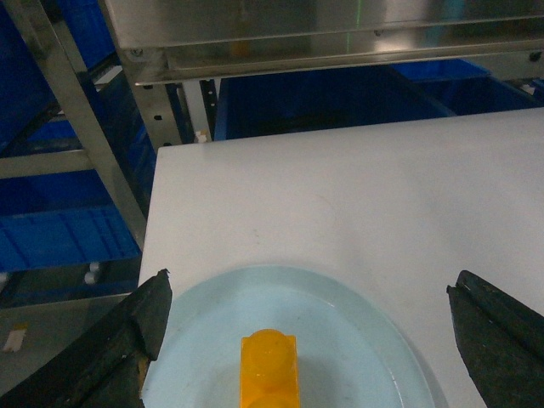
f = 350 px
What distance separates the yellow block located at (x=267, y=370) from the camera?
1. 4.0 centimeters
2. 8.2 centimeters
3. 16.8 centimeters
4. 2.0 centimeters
3

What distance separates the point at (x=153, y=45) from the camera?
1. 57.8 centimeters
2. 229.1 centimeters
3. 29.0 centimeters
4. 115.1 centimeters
3

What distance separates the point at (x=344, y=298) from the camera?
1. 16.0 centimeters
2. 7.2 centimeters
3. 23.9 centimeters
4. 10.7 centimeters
3

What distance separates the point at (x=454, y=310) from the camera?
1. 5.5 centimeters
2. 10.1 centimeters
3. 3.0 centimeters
2

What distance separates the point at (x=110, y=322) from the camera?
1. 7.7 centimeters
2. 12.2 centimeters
1

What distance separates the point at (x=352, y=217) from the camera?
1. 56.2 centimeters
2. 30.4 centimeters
2

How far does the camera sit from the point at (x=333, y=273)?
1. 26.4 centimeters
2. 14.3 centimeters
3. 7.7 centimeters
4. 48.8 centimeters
1

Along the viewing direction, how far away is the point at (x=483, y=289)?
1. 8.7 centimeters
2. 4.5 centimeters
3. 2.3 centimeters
1

